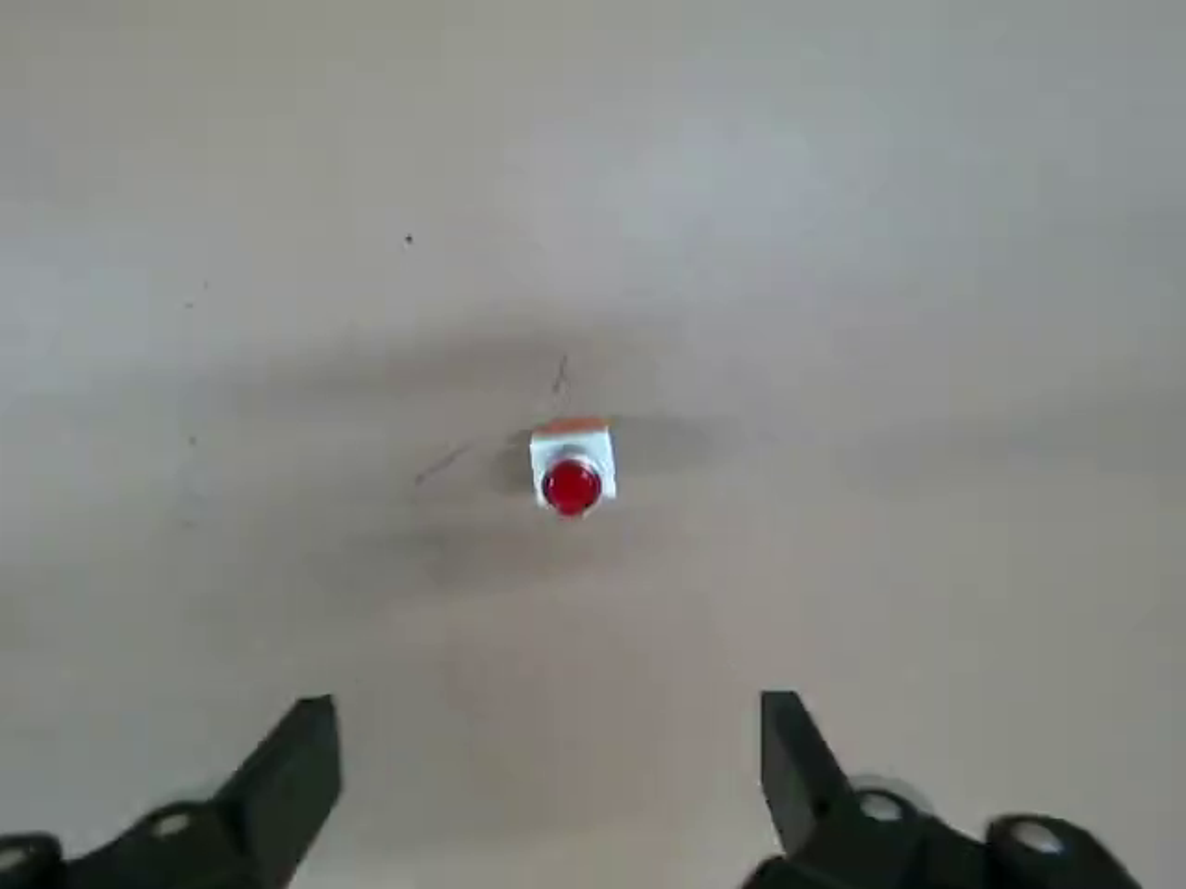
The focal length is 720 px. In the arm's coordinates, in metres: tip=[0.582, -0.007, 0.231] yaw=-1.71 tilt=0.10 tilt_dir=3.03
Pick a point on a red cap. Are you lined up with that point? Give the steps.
Red cap: at (569, 480)
Going straight down, the gripper lands at: (574, 504)
Error right in the image ≈ -0.002 m
Error up in the image ≈ 0.009 m
Image right, in the arm's axes = (cos(yaw), sin(yaw)) = (cos(-1.71), sin(-1.71)) = (-0.139, -0.990)
Image up, in the arm's axes = (-sin(yaw), cos(yaw)) = (0.990, -0.139)
Move = error right × image right + error up × image up = -0.002 × (-0.139, -0.990) + 0.009 × (0.990, -0.139) = (0.009, 0.001) m
New position = tip + move = (0.582, -0.007) + (0.009, 0.001) = (0.591, -0.006) m
Length of the move = √(0.009² + 0.001²) = 0.009 m
Lined up (within 0.02 m)? 0.009 < 0.02, so yes
